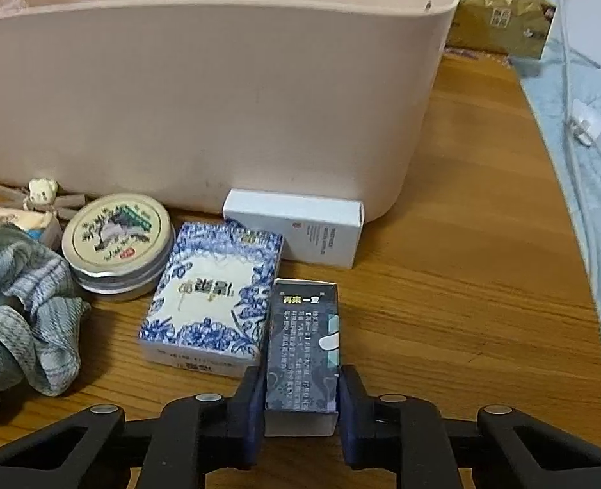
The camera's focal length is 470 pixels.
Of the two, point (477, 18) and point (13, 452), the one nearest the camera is point (13, 452).
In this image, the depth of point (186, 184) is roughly 21 cm.
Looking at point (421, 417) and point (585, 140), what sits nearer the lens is point (421, 417).
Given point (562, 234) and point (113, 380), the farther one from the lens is point (562, 234).
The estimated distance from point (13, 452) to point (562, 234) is 28 cm.
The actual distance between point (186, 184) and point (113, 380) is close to 9 cm.
